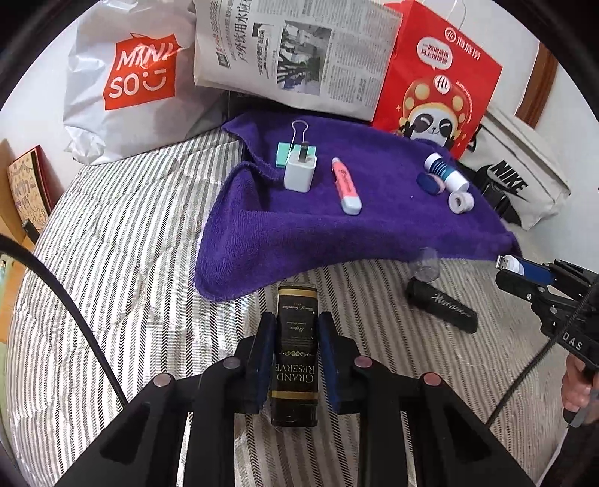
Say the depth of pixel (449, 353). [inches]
5.5 in.

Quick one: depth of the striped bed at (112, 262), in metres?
0.139 m.

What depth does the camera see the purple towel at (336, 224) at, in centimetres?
14.6 cm.

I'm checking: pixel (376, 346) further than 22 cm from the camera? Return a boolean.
False

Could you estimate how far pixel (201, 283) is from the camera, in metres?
0.134 m.

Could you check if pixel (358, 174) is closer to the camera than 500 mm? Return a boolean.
True

